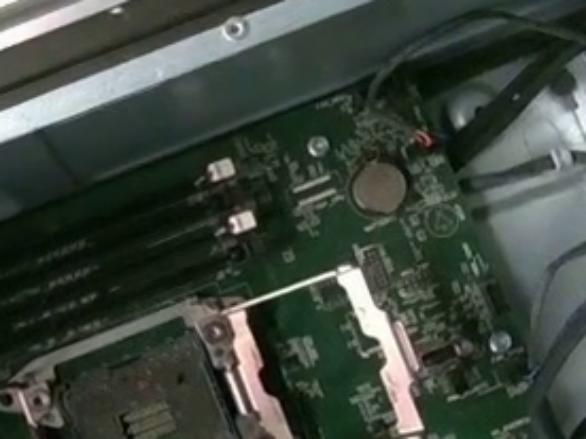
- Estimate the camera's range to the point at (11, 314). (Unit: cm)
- I'd estimate 30.7 cm.
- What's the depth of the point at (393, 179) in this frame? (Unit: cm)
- About 32.8 cm from the camera.
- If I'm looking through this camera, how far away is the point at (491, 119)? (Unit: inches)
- The point at (491, 119) sits about 13.8 in away.
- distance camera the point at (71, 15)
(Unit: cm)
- It's roughly 34.4 cm from the lens.
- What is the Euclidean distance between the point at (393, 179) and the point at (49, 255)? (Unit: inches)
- Approximately 5.2 in.
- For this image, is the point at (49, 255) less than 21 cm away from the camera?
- no
